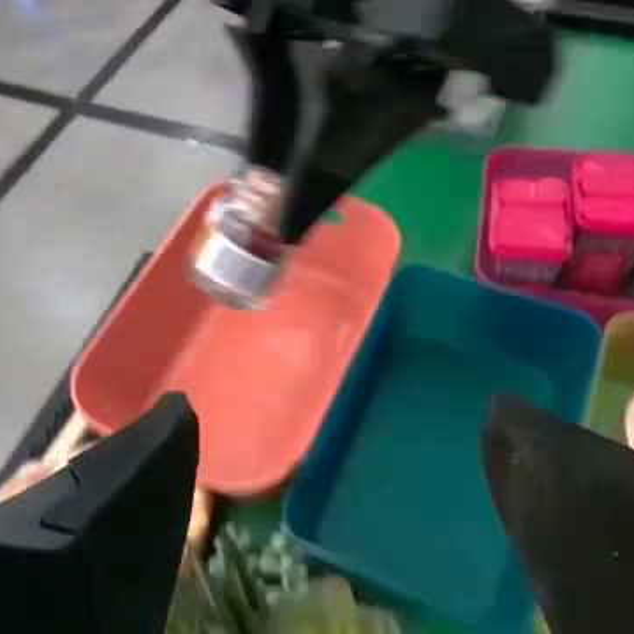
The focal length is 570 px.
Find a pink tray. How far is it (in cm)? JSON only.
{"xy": [513, 161], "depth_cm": 40.9}
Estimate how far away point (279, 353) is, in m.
0.448
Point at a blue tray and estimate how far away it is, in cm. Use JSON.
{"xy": [391, 516], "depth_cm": 36.8}
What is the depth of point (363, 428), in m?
0.396
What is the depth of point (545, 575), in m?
0.084
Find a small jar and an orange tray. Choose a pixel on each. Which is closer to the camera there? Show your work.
Small jar: at (242, 249), depth: about 25.1 cm
Orange tray: at (254, 361), depth: about 44.6 cm
Depths: 25.1 < 44.6
Answer: small jar
